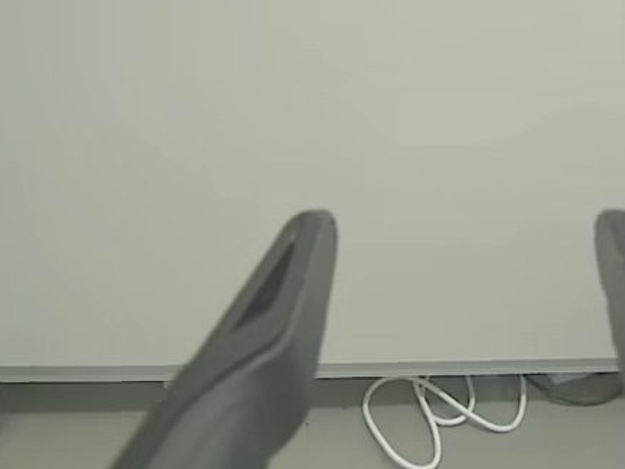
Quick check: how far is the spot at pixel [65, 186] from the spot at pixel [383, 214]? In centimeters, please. Best guess: 30.5 centimeters.
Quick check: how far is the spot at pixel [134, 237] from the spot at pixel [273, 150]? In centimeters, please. Best guess: 16.9 centimeters.
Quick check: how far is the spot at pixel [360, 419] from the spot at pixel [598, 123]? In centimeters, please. Best guess: 44.8 centimeters.
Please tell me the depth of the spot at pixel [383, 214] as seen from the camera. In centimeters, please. Close to 73.7 centimeters.
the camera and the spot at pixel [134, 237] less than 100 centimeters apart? yep
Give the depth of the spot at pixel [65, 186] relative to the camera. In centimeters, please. About 75.0 centimeters from the camera.
